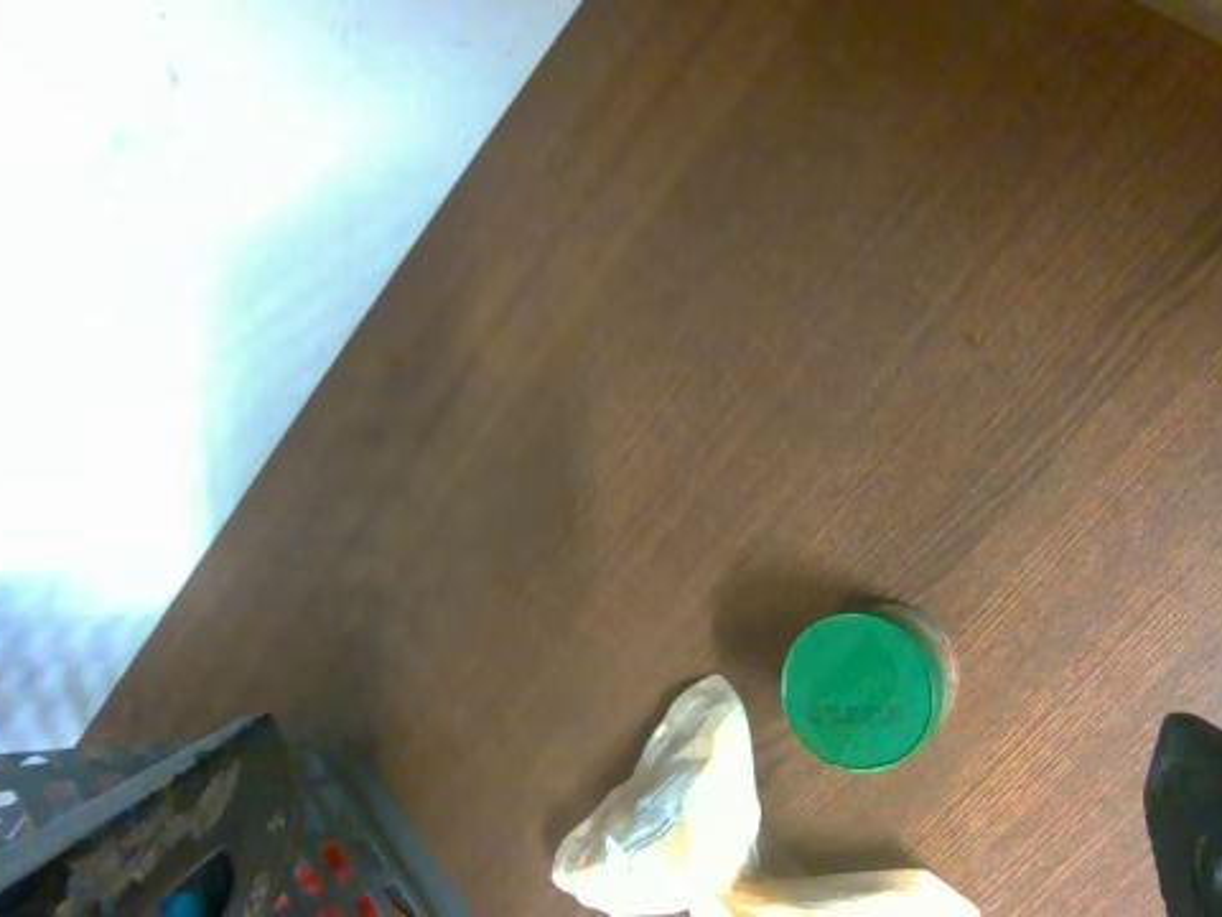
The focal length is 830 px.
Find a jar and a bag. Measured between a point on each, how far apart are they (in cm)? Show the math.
Jar: pixel (861, 686), depth ≈ 34.4 cm
Bag: pixel (675, 816), depth ≈ 39.0 cm
Gap across the image ≈ 11.0 cm
Depth gap = 39.0 − 34.4 = 4.6 cm
Total distance = √(gap across the image² + depth gap²) = √(11.0² + 4.6²) = 11.9 cm
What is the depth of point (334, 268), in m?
0.55
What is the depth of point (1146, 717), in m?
0.38
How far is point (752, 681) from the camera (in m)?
0.45
